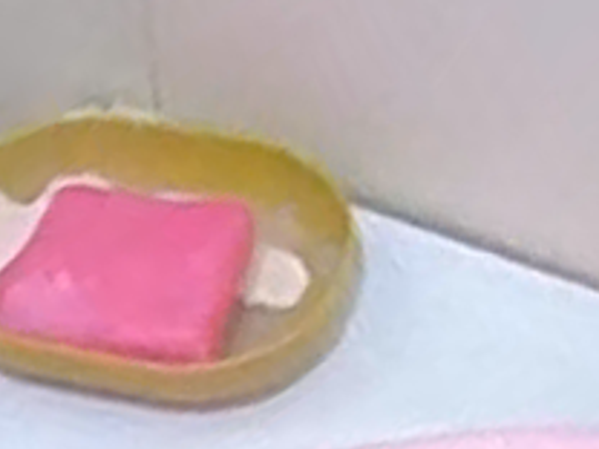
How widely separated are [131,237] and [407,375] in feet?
0.330

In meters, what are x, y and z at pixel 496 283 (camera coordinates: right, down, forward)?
(0.063, 0.019, 0.630)

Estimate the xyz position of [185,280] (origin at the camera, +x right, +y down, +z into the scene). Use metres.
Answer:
(-0.034, 0.017, 0.586)

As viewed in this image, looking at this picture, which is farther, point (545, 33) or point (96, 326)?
point (545, 33)

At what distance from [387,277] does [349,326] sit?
22 mm

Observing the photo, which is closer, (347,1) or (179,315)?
(179,315)

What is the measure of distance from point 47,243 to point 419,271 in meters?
0.121

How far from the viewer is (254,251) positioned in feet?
2.053

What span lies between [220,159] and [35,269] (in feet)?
0.261

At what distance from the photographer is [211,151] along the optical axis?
2.111 feet

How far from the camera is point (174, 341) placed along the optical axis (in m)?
0.575

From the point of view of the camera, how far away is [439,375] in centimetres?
62.6

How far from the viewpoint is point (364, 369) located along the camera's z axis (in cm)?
62.8

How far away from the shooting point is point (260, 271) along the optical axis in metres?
0.625

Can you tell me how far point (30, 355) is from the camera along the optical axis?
58.9 centimetres

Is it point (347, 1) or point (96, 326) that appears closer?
point (96, 326)

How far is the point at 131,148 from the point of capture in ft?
2.124

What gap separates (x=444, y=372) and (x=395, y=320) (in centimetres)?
2.3

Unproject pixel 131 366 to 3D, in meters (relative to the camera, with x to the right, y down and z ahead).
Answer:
(-0.050, 0.043, 0.580)

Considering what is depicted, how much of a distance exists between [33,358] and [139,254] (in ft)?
0.150

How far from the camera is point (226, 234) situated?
0.602 meters
